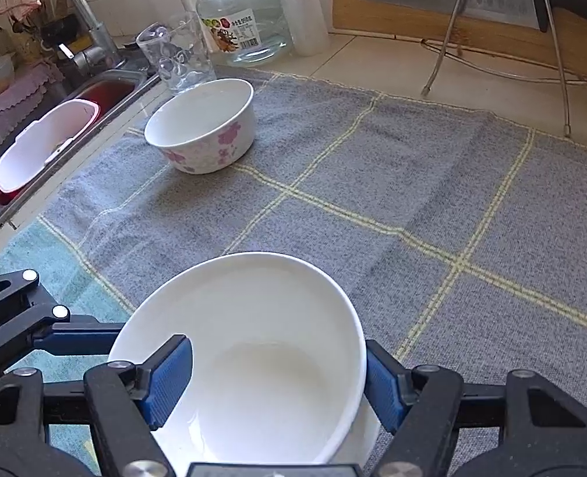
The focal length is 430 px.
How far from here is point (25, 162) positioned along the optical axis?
662 millimetres

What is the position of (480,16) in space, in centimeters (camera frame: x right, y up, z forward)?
(17.0, 19.9, 32.7)

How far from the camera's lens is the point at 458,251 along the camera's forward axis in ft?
0.927

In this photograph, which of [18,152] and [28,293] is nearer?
[28,293]

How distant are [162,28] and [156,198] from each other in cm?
27.3

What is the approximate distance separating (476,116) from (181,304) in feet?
1.039

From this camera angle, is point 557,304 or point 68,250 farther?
point 68,250

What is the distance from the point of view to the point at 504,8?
0.307m

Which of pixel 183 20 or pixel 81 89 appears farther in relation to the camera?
pixel 81 89

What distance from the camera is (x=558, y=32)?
28.8 cm

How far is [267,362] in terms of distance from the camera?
16.0 cm

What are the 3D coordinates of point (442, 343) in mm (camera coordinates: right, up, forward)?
(89, -62, 244)

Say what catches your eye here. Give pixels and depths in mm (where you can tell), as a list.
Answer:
- grey checked cloth (463, 208): 305 mm
- small white floral bowl (201, 126)

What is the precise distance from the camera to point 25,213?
48.1 cm

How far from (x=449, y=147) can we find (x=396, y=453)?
1.079ft

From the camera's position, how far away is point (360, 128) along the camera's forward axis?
1.295 feet

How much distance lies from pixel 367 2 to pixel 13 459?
0.458 m

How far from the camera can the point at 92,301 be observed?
13.40 inches
